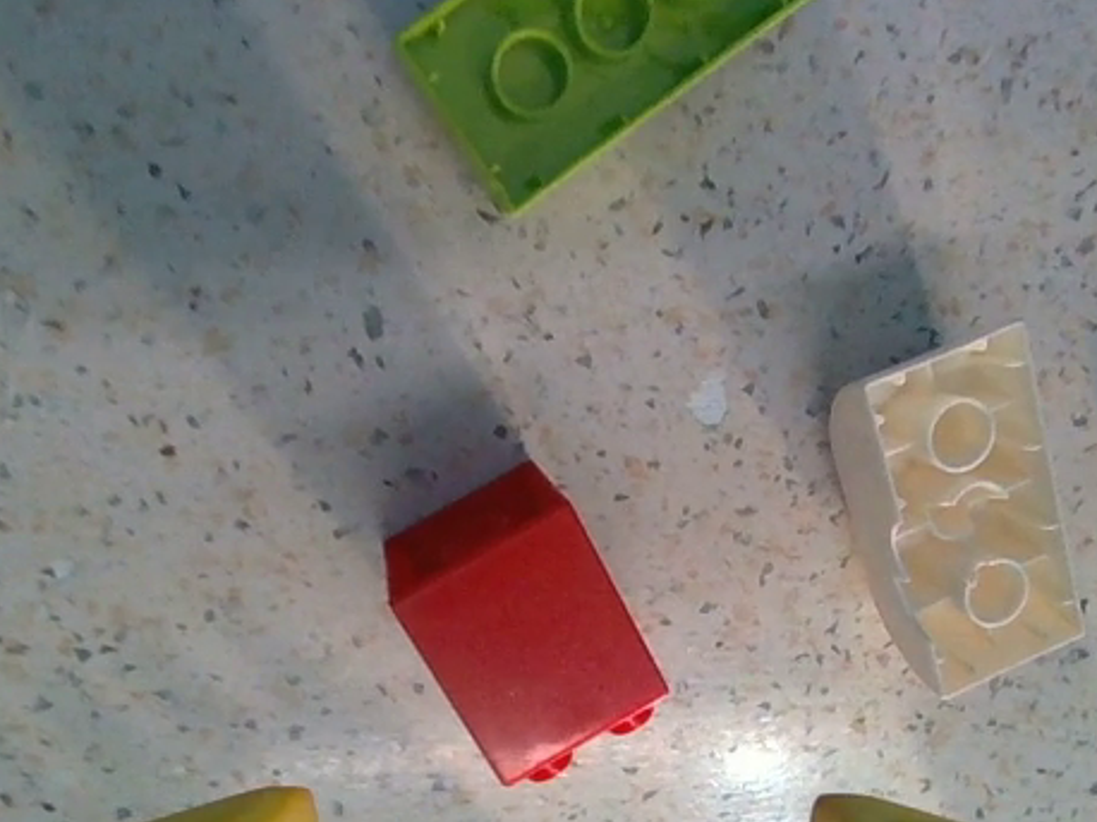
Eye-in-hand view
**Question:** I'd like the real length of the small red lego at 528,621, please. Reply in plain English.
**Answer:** In the real world, the longest dimension of the small red lego at 528,621 is about 4.7 centimeters.

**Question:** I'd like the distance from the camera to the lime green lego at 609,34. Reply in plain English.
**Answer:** The distance between the camera and the lime green lego at 609,34 comes out to 14.7 centimeters.

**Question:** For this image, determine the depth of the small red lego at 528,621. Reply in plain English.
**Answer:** From the viewpoint of this photo, the small red lego at 528,621 is 14.6 centimeters away.

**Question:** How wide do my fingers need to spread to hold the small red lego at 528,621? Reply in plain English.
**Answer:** Side to side, the width of the small red lego at 528,621 is about 3.1 centimeters.

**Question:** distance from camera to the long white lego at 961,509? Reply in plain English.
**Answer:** From the lens, the long white lego at 961,509 is about 16.8 centimeters away.

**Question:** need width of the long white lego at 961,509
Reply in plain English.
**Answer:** A grasp on the long white lego at 961,509 requires a jaw opening of about 3.7 centimeters.

